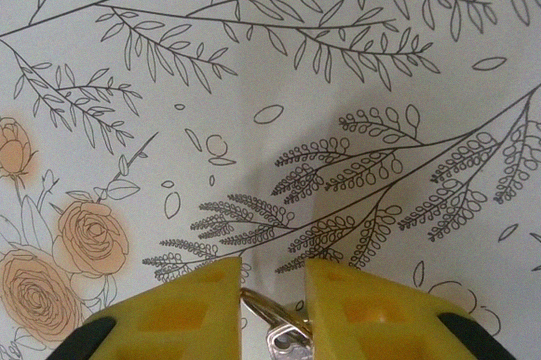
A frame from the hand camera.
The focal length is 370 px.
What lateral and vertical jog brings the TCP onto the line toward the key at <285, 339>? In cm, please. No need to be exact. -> right: 0 cm, down: 2 cm
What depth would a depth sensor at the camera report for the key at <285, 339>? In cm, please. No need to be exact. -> approximately 10 cm
